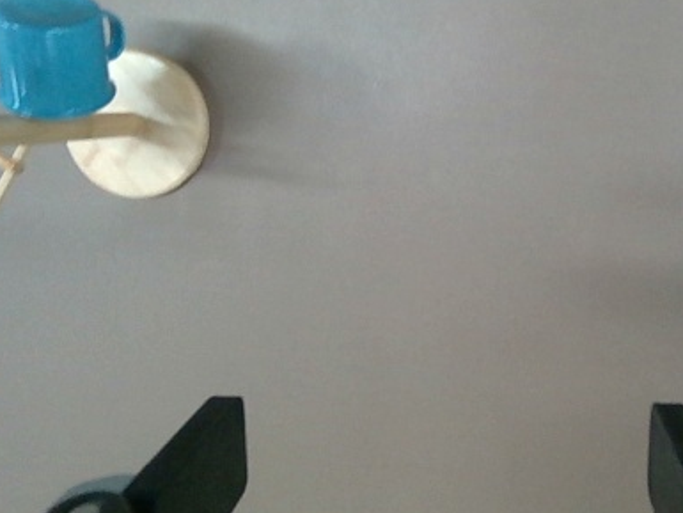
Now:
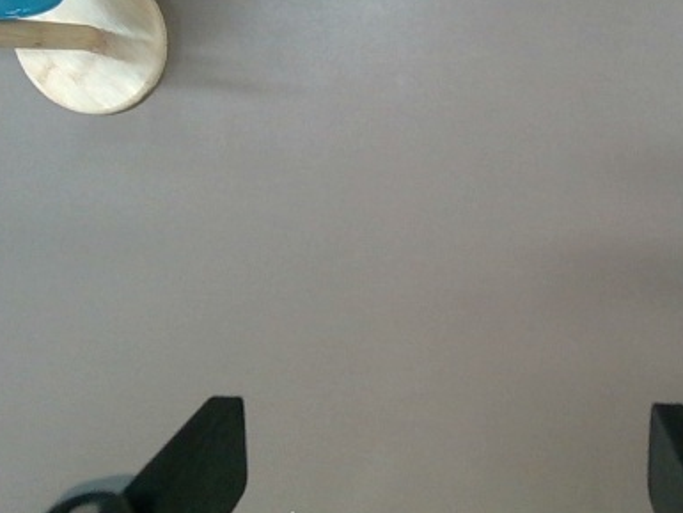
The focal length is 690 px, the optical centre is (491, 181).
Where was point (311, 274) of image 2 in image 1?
[339, 361]
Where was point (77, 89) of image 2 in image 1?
[119, 173]
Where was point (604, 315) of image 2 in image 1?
[633, 412]
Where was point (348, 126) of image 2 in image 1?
[382, 216]
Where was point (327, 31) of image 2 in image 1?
[364, 123]
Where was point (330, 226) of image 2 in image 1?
[361, 314]
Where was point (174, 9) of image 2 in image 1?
[217, 99]
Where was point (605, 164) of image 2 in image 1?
[638, 260]
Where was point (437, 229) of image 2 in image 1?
[467, 321]
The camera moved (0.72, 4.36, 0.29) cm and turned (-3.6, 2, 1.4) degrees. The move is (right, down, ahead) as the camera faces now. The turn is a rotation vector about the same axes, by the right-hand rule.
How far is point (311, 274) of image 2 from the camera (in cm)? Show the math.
In image 1: (339, 361)
Lens distortion: small
Corrected for the turn = (339, 361) rotated by (3.6, -2, -1.4) degrees = (320, 321)
Parallax in y = 321 - 274 = 47 px
Pixels from centre = 321 - 181 = 140 px
Depth = (focal length * move down - pixels from centre * move ahead) / parallax = (690 * 4.36 - 140 * 0.29) / 47 = (3008.4 - 40.6) / 47 = 2967.8 / 47 = 63.1 cm
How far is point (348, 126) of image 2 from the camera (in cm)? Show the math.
In image 1: (382, 216)
Lens distortion: small
Corrected for the turn = (382, 216) rotated by (3.6, -2, -1.4) degrees = (358, 176)
Parallax in y = 176 - 126 = 50 px
Pixels from centre = 176 - 181 = -5 px
Depth = (focal length * move down - pixels from centre * move ahead) / parallax = (690 * 4.36 - (-5) * 0.29) / 50 = (3008.4 - (-1.45)) / 50 = 3009.85 / 50 = 60.2 cm
